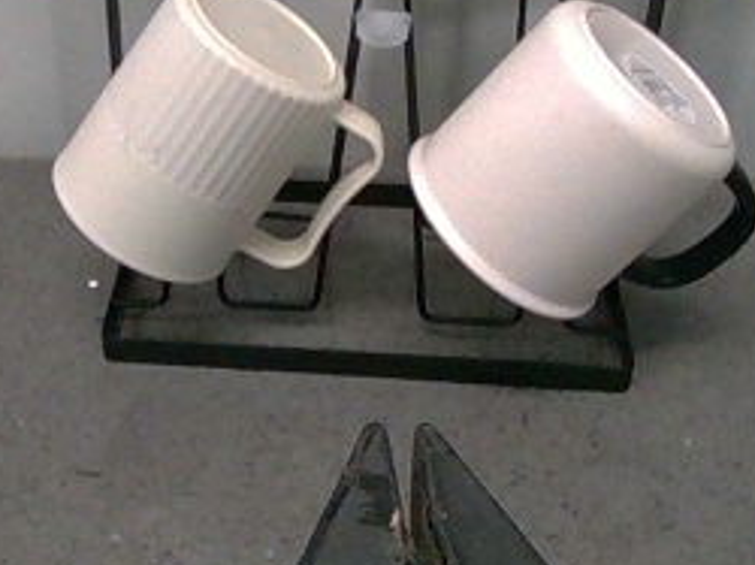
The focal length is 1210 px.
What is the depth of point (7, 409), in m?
0.488
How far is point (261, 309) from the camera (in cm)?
53.6
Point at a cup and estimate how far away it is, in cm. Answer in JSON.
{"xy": [212, 110], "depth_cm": 42.9}
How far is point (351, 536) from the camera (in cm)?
8.3
